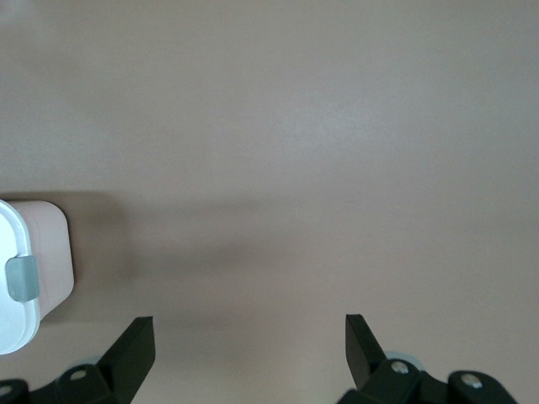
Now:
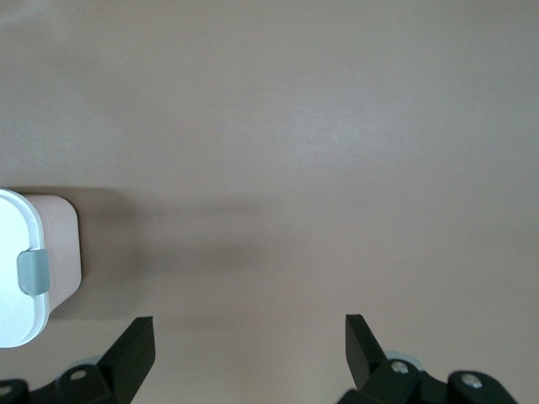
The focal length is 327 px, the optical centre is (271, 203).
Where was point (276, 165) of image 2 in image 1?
[264, 162]
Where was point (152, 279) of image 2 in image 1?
[145, 280]
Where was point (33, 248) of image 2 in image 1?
[21, 255]
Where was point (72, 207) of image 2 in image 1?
[61, 212]
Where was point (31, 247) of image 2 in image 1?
[19, 254]
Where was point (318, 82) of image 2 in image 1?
[303, 77]
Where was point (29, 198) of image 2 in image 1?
[15, 204]
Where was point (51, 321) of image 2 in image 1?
[45, 325]
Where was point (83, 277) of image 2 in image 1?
[76, 281]
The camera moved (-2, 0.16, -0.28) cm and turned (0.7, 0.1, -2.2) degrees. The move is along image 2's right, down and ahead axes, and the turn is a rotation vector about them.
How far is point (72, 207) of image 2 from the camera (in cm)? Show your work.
Match in image 1: (61, 212)
Lens distortion: small
Corrected for the turn = (61, 212) rotated by (-0.7, -0.1, 2.2) degrees = (60, 208)
Parallax in x = 60 - 72 = -12 px
Pixels from centre = 60 - 271 = -211 px
Depth = (focal length × move right - pixels from centre × move ahead) / parallax = (327 × (-2) - (-211) × (-0.28)) / (-12) = (-654 - 59.08) / (-12) = -713.08 / (-12) = 59.4 cm
